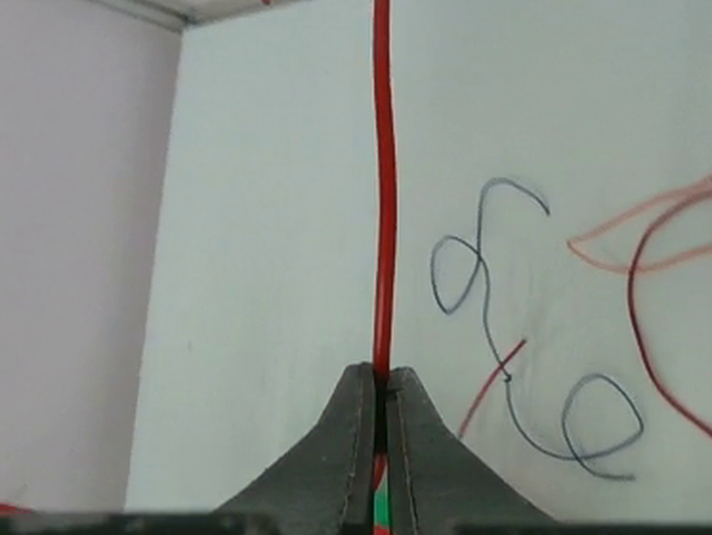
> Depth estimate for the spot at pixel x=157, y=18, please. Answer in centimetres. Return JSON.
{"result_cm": 94.5}
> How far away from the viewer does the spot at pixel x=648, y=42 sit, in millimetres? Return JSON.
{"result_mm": 502}
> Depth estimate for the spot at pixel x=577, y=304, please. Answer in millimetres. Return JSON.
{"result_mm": 517}
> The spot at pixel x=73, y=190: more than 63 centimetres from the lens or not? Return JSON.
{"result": true}
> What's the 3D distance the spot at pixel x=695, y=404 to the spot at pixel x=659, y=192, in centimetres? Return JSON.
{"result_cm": 13.9}
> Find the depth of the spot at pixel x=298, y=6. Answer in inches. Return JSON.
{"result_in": 30.8}
